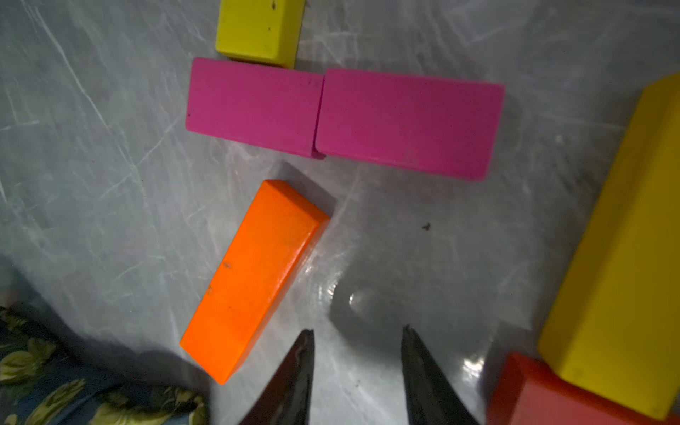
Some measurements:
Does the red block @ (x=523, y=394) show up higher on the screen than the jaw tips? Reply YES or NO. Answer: NO.
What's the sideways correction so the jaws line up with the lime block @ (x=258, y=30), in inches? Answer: 1.4 in to the left, approximately.
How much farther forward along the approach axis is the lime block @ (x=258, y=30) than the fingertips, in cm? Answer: 4.8 cm.
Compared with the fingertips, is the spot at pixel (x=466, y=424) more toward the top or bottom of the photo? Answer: The spot at pixel (x=466, y=424) is closer to the bottom edge than the fingertips.
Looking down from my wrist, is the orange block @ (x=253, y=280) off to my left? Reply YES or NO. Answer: YES
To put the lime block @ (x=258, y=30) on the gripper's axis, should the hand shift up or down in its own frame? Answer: In the gripper frame, the vertical direction toward the lime block @ (x=258, y=30) is up.
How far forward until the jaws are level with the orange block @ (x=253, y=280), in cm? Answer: Around 1.4 cm to go.
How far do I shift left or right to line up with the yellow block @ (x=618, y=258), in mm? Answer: Roughly 80 mm to the right for the yellow block @ (x=618, y=258).
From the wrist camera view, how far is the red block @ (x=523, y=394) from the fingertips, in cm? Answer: It's 6.0 cm.
